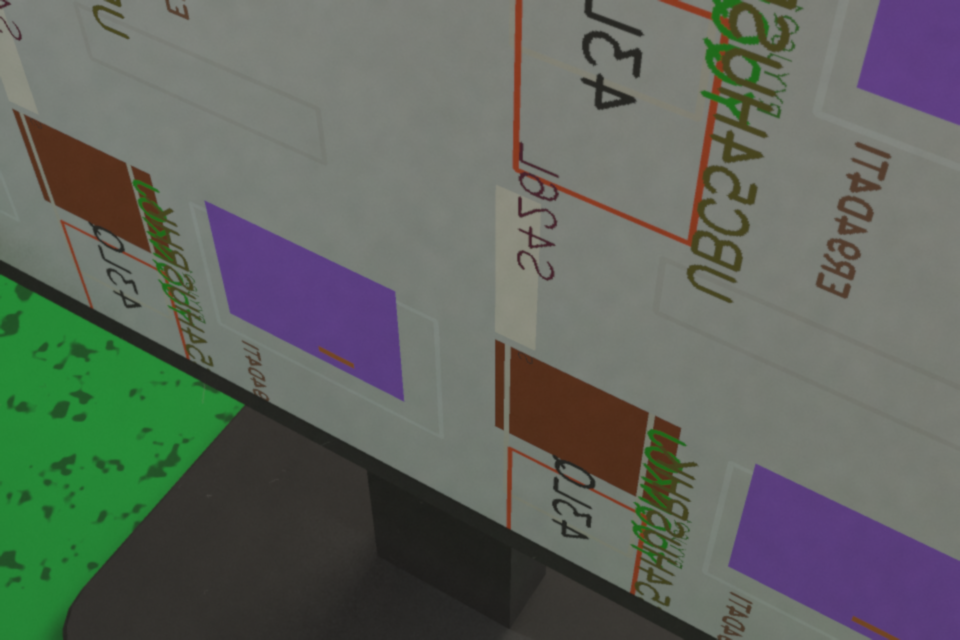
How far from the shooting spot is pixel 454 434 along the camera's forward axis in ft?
1.258

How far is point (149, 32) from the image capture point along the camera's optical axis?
0.330 metres

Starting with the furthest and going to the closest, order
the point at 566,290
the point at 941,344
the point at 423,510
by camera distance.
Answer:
the point at 423,510 → the point at 566,290 → the point at 941,344

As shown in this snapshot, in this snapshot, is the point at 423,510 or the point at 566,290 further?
the point at 423,510

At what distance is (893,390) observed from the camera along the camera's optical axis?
10.81 inches

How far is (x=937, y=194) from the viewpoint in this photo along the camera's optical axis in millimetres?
235

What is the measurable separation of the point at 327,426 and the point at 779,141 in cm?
21.3

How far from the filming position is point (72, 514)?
520mm

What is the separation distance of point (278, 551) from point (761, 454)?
0.235 metres

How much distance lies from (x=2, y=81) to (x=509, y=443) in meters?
0.172

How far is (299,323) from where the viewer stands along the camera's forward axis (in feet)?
1.274

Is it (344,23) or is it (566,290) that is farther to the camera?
(566,290)

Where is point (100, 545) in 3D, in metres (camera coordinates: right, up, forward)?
(-0.140, -0.083, 0.511)

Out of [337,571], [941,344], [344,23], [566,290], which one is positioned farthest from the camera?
[337,571]

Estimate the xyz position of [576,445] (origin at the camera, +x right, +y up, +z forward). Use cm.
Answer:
(2.5, -3.2, 35.3)

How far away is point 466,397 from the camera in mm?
366

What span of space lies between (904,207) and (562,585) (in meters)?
0.276

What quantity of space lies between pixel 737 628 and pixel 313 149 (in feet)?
0.557

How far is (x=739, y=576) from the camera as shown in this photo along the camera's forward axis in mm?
354

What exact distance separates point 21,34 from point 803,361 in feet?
0.716

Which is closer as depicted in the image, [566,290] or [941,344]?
[941,344]

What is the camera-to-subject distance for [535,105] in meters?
0.274

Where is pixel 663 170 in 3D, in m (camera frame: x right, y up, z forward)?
(0.035, 0.029, 0.267)
